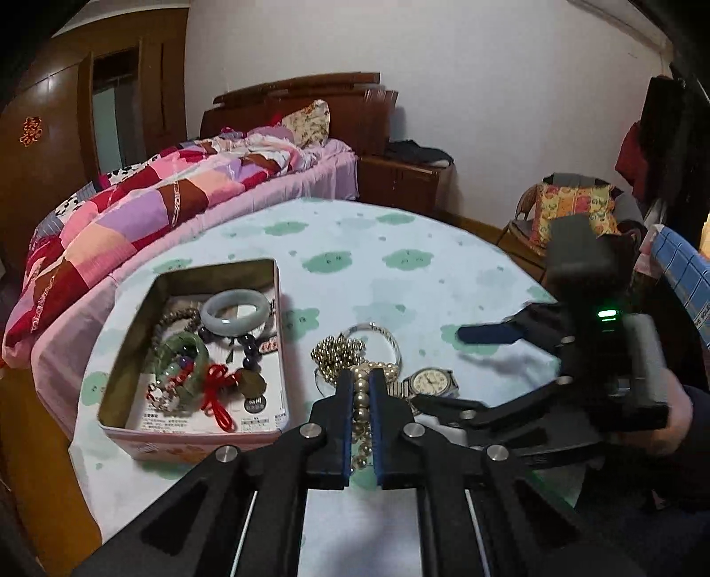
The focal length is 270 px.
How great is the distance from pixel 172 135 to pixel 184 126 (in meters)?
0.214

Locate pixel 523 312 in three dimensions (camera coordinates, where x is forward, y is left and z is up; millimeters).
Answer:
(195, -136, -5)

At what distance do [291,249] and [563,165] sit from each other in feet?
6.129

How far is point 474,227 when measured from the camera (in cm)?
180.4

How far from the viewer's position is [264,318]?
0.821ft

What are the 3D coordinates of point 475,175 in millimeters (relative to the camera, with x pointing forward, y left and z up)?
(1587, -800, 888)

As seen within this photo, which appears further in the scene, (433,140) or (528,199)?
(433,140)

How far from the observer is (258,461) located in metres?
0.067

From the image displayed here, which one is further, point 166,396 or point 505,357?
point 505,357

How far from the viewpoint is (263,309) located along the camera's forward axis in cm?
25.3

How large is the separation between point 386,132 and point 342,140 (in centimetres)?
30.2

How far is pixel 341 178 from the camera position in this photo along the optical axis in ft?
4.760

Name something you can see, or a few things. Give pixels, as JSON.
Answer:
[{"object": "pale grey-green jade bangle", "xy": [234, 306]}, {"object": "red knotted cord", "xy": [218, 386]}, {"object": "green bead bracelet", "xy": [184, 355]}]

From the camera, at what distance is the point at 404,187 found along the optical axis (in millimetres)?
1502

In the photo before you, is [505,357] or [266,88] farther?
[266,88]

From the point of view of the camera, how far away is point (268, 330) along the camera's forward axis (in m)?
0.255

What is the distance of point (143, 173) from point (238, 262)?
3.648 ft

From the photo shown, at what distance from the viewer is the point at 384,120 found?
144.9cm
